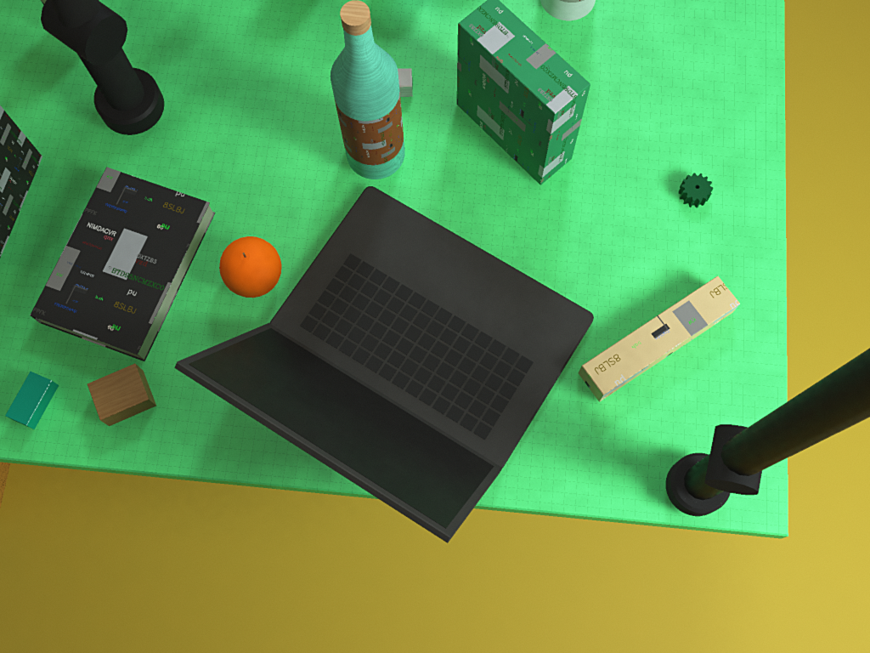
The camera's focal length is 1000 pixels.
How far is the point at column 796, row 291 to the block seen at column 31, row 400?
=> 1.59 m
Give me the range from the camera to the bottle seen at column 367, row 98.
=> 1.10 m
Now determine: the point at column 463, row 43 or the point at column 796, row 291, which is farther from the camera?
=> the point at column 796, row 291
How far from the camera would you say the gear seen at column 695, row 190 is?
=> 1.25 m
Is it the point at column 345, row 499 or the block seen at column 31, row 400 that's closer to the camera?
=> the block seen at column 31, row 400
From the viewpoint of this shot, is the point at column 362, row 69 under 1.8 m away? True or false?
=> true
When you look at this picture and think about how far things are from the camera, which would you say is nearer, the point at column 458, row 91 or the point at column 588, row 520?
=> the point at column 458, row 91
